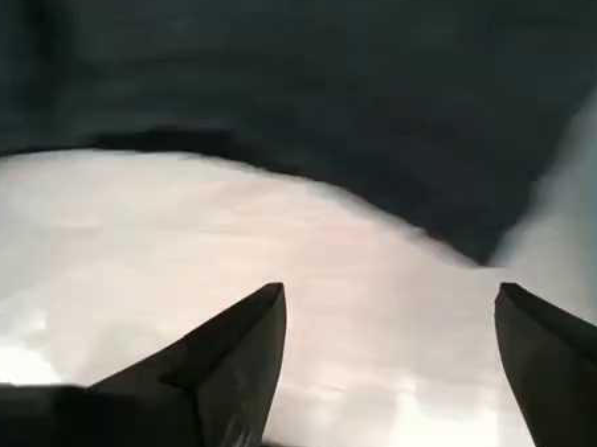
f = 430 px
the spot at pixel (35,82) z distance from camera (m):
0.236
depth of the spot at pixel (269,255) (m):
0.208
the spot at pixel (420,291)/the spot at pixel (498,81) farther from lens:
spot at pixel (420,291)
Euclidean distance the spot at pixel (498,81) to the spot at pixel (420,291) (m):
0.089
